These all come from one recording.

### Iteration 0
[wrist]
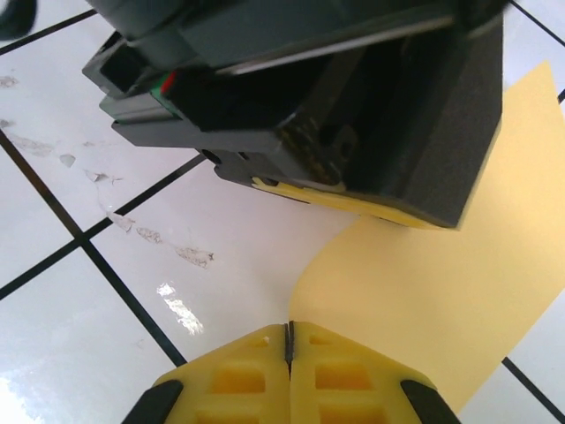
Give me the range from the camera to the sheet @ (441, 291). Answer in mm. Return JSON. {"answer_mm": 153}

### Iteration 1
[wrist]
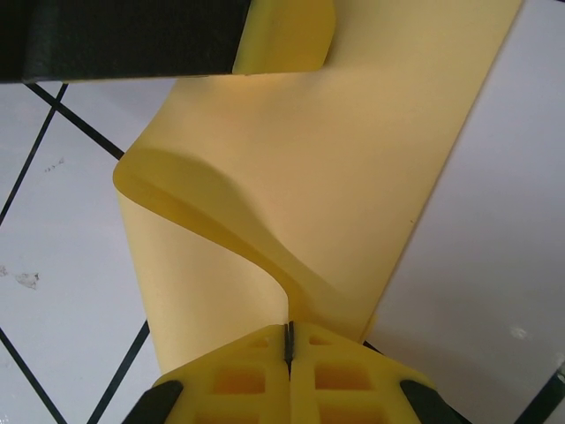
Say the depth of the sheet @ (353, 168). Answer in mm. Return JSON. {"answer_mm": 99}
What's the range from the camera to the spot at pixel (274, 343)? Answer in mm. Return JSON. {"answer_mm": 78}
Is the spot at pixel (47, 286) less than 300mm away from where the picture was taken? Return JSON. {"answer": true}
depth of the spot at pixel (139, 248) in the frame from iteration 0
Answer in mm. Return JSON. {"answer_mm": 142}

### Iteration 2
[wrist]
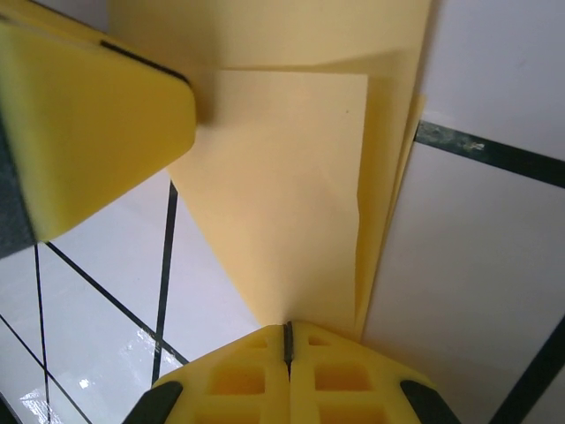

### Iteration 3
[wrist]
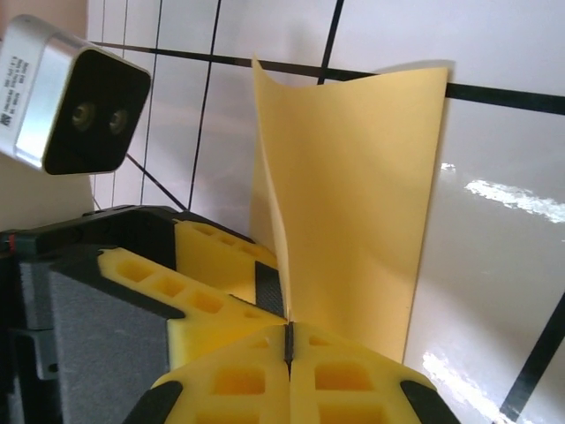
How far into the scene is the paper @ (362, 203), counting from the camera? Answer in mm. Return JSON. {"answer_mm": 123}
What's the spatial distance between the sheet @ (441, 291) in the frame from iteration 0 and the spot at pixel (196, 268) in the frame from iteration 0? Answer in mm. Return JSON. {"answer_mm": 107}

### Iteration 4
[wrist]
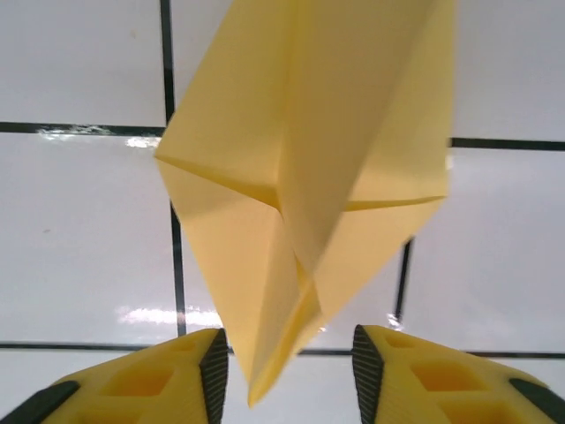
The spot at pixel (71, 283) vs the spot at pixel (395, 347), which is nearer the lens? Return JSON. {"answer": "spot at pixel (395, 347)"}
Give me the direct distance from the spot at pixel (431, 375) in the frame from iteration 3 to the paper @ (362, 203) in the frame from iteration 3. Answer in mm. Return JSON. {"answer_mm": 59}
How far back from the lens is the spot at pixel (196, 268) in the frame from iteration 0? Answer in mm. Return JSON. {"answer_mm": 143}
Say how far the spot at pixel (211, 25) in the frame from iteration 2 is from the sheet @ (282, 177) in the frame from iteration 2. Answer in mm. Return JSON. {"answer_mm": 41}
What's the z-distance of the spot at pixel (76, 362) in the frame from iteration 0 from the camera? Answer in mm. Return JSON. {"answer_mm": 125}
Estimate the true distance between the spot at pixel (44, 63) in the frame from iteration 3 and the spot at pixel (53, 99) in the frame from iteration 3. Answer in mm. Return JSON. {"answer_mm": 11}
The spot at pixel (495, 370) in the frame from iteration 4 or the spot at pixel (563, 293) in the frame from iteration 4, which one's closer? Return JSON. {"answer": "spot at pixel (495, 370) in the frame from iteration 4"}
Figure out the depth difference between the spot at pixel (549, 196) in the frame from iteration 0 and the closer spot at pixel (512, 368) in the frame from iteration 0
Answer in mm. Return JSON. {"answer_mm": 29}
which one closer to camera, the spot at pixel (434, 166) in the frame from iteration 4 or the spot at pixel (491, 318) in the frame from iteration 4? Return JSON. {"answer": "spot at pixel (434, 166) in the frame from iteration 4"}
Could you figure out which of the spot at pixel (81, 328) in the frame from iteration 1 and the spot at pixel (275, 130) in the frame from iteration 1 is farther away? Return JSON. {"answer": "spot at pixel (81, 328) in the frame from iteration 1"}
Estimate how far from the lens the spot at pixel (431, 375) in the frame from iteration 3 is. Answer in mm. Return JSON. {"answer_mm": 106}
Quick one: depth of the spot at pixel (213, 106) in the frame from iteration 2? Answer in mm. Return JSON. {"answer_mm": 89}
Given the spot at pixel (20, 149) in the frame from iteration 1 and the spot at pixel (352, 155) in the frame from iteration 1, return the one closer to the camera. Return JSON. {"answer": "spot at pixel (352, 155) in the frame from iteration 1"}
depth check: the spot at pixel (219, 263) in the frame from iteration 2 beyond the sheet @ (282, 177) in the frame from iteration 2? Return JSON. {"answer": true}
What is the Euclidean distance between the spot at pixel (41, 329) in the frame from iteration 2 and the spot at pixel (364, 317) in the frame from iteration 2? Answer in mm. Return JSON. {"answer_mm": 213}
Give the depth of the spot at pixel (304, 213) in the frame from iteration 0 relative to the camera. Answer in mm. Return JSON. {"answer_mm": 159}
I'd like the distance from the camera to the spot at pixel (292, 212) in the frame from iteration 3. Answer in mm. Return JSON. {"answer_mm": 146}
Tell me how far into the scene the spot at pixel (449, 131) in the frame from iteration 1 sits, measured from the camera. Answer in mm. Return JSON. {"answer_mm": 90}
